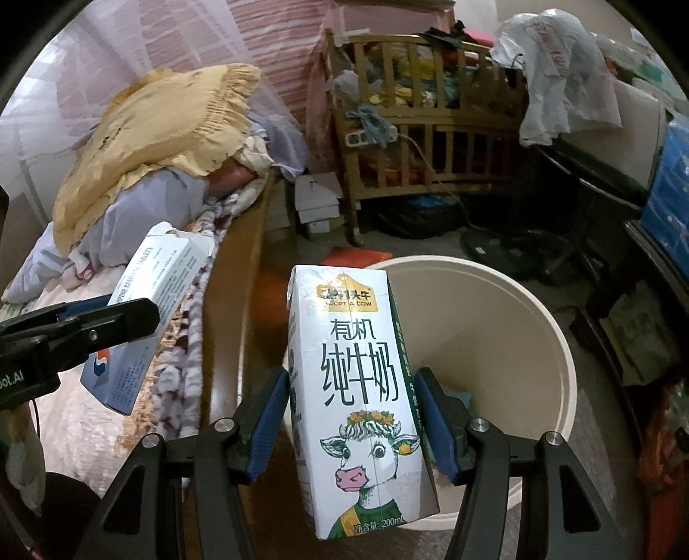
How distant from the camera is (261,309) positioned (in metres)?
0.319

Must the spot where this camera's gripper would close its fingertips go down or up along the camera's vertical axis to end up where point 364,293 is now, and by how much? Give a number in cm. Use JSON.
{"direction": "up", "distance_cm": 4.2}

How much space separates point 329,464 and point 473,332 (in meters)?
0.300

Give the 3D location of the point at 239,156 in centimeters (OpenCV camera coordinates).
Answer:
(-19.7, -27.4, 40.7)

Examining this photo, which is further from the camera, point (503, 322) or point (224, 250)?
point (224, 250)

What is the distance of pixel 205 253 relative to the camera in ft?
0.490

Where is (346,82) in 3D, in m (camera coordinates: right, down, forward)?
(0.002, -0.667, 0.590)

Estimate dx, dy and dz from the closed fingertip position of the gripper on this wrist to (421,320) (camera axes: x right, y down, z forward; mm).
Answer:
(96, -17, 207)

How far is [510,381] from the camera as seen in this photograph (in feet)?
0.889

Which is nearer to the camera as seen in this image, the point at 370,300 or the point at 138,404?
the point at 370,300

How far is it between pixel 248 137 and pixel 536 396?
61.1 cm

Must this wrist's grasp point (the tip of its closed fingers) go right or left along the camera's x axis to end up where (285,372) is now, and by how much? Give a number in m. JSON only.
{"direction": "left", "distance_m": 0.028}

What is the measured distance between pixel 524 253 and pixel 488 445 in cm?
108.9

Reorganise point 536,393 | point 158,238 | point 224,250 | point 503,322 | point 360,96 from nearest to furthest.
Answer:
point 158,238 → point 536,393 → point 503,322 → point 224,250 → point 360,96

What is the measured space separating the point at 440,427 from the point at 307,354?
55 millimetres

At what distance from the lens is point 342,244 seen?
107.4cm

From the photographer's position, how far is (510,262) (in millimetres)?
860

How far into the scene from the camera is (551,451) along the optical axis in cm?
5.4

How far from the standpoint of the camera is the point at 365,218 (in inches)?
41.65

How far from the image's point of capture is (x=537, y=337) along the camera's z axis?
223mm

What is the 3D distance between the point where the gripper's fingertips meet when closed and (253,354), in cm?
15.8

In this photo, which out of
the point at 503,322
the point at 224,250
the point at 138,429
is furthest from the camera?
the point at 224,250

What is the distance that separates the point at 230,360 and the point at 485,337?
11.79 inches

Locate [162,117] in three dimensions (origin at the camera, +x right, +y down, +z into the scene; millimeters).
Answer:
(-344, -351, 311)

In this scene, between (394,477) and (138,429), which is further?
(138,429)

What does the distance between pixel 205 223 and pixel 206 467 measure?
420 millimetres

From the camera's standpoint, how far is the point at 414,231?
102.7cm
